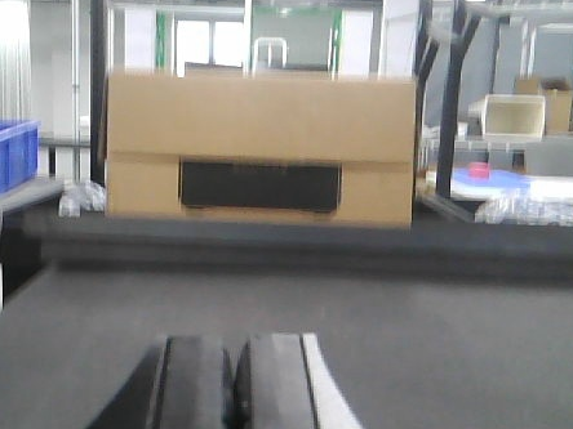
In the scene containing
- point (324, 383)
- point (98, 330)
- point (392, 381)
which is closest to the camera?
point (324, 383)

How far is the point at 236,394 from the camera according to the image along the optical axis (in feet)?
0.314

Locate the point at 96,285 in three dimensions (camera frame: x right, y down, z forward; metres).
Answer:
(-0.257, 0.097, 0.848)

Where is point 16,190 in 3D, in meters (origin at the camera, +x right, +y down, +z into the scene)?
(-0.649, -0.058, 1.483)

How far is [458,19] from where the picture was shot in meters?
1.636

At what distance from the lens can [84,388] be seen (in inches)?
21.96

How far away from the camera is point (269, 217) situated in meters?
0.920

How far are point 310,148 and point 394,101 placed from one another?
136mm

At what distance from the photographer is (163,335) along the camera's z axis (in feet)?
2.230

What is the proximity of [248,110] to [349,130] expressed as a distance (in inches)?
5.74

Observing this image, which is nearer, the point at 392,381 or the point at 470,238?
the point at 392,381

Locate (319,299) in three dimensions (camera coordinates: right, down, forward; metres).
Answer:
(0.041, 0.109, 0.828)

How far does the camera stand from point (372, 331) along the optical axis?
0.726 metres

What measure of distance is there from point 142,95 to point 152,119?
1.44 inches

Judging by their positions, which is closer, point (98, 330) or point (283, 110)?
point (98, 330)

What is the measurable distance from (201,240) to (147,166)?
131 millimetres

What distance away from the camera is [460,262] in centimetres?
93.6

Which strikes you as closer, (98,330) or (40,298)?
(98,330)

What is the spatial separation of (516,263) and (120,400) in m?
0.919

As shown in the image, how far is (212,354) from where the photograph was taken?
0.104 m

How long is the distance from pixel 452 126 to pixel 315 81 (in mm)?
964

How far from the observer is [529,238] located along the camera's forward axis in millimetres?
941

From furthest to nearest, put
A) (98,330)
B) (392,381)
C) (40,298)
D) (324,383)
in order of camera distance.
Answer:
(40,298), (98,330), (392,381), (324,383)
